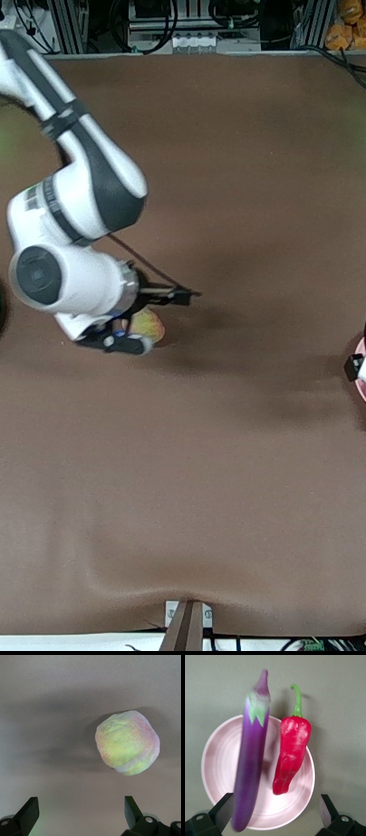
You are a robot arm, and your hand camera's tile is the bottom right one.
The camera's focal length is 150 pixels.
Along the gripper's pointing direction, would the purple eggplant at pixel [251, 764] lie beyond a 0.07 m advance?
no
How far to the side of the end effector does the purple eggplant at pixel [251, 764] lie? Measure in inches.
left by 1.6 in
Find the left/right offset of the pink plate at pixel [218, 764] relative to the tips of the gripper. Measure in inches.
left by 4.6 in
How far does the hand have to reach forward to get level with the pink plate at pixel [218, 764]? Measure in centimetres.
11.0 cm
